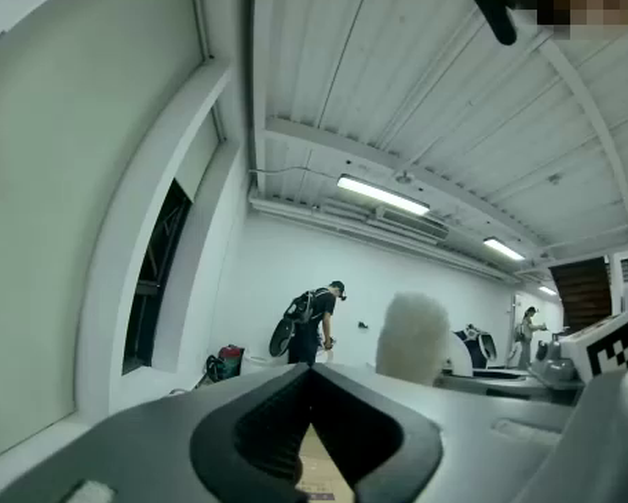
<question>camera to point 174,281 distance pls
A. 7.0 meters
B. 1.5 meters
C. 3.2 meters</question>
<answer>B</answer>
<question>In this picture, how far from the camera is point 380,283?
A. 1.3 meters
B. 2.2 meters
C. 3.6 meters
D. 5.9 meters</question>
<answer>C</answer>
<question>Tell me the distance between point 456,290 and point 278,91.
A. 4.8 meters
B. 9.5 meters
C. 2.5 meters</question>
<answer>A</answer>
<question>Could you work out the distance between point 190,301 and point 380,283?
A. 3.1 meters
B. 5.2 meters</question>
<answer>A</answer>
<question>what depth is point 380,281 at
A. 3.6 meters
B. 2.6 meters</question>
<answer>A</answer>
